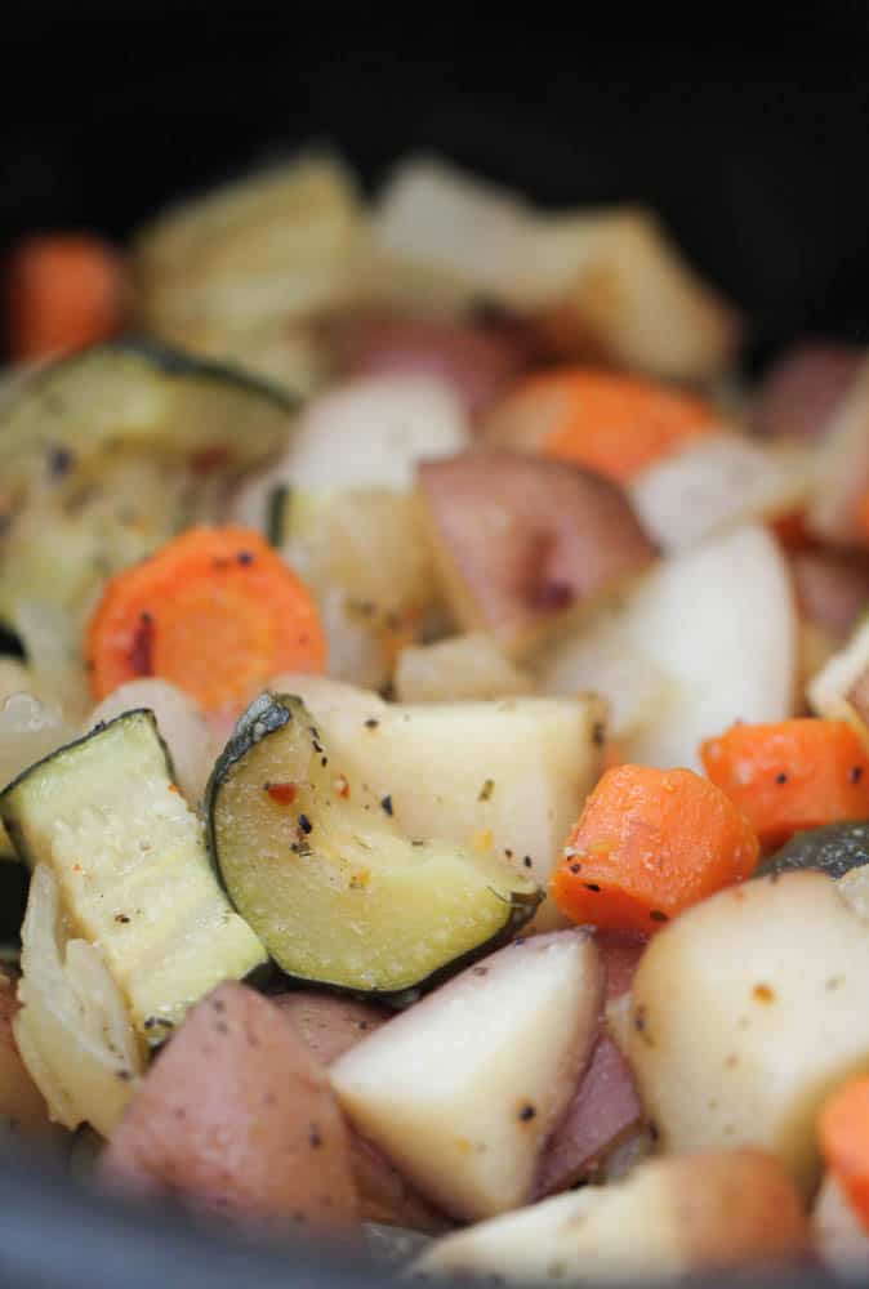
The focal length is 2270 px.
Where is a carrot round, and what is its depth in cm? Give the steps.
Pixel: (205, 620)
Edge pixels: (89, 633), (313, 607)
Apparent size = √((313 − 89)² + (633 − 607)²) = 226 px
Physical size ≈ 2.9 cm
Depth = focal length × physical size / apparent size = 2270 × 2.9 / 226 = 29.1 cm
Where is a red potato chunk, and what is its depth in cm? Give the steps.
Pixel: (239, 1122)
Edge pixels: (161, 1052), (350, 1225)
Apparent size = √((350 − 161)² + (1225 − 1052)²) = 256 px
Physical size ≈ 2.5 cm
Depth = focal length × physical size / apparent size = 2270 × 2.5 / 256 = 22.2 cm
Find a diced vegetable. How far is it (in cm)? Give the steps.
Pixel: (640, 1227)
Edge pixels: (415, 1262), (798, 1200)
Apparent size = √((798 − 415)² + (1262 − 1200)²) = 388 px
Physical size ≈ 3.6 cm
Depth = focal length × physical size / apparent size = 2270 × 3.6 / 388 = 21.1 cm
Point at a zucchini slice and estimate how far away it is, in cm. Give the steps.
Pixel: (346, 866)
Edge pixels: (214, 768), (469, 959)
Apparent size = √((469 − 214)² + (959 − 768)²) = 319 px
Physical size ≈ 3.5 cm
Depth = focal length × physical size / apparent size = 2270 × 3.5 / 319 = 24.9 cm
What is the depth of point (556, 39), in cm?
38.3
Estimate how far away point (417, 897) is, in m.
0.25
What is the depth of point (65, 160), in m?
0.39
